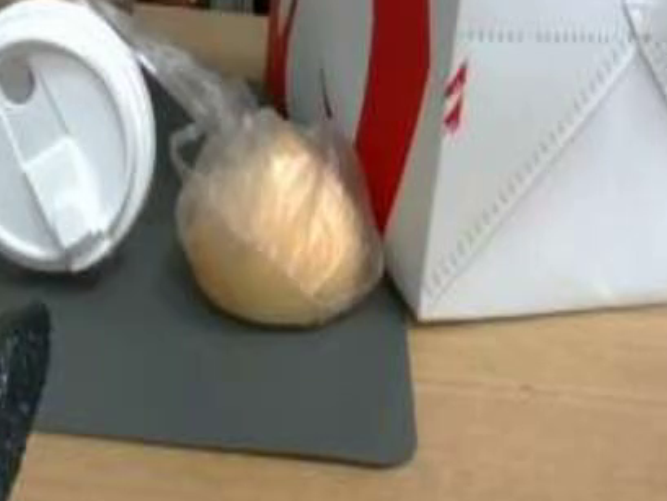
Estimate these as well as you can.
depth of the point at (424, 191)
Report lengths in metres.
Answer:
0.340 m.
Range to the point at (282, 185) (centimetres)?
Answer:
33.0 cm.
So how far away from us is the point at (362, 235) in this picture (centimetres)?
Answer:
35.0 cm.
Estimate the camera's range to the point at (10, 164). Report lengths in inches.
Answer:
13.0 in.
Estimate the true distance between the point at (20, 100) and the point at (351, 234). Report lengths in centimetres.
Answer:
14.6 cm.
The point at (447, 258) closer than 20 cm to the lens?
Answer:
No.
